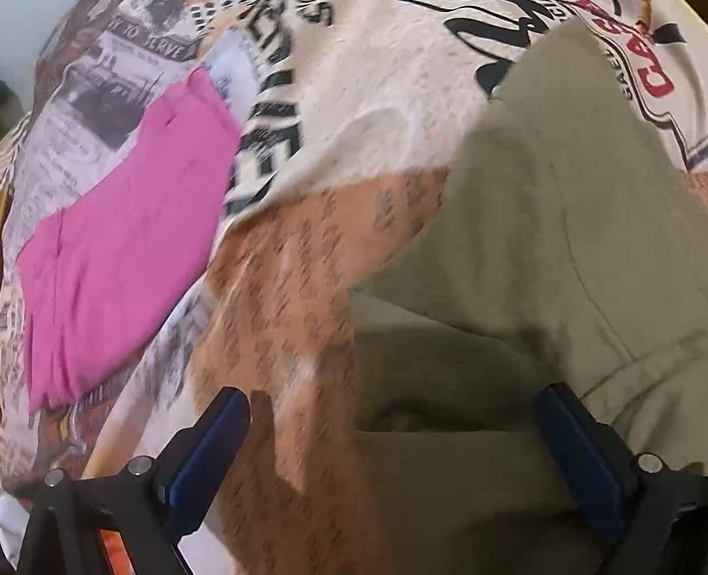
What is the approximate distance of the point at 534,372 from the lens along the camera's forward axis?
0.325ft

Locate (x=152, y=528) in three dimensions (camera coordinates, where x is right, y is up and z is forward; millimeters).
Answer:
(-39, -44, 47)

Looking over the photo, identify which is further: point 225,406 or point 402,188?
point 402,188

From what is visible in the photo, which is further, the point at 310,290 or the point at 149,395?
the point at 149,395

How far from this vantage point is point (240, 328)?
129 mm

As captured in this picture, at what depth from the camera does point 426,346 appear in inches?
4.19

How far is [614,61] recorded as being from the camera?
126 millimetres

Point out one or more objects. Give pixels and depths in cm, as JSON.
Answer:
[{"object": "pink cloth", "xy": [120, 242], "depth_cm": 20.1}]

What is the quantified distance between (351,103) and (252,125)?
2.02 inches

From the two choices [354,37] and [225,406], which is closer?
[225,406]

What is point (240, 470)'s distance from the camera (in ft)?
0.386

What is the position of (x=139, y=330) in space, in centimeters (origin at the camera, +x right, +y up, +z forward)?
(-12.1, -2.3, 17.3)

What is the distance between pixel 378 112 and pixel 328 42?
66mm

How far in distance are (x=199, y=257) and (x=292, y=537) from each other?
0.422 ft

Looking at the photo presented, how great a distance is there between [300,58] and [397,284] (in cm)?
12.6

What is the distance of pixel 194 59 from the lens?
0.825 feet

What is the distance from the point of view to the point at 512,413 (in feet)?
0.325

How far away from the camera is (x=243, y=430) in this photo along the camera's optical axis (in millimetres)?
101
